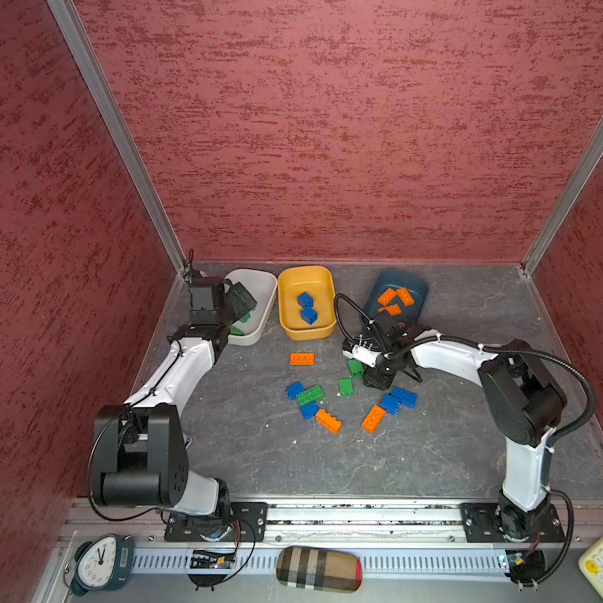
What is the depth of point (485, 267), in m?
1.241
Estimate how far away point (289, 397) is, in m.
0.922
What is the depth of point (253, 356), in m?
1.012
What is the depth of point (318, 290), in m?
1.162
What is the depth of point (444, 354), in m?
0.632
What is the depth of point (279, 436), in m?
0.871
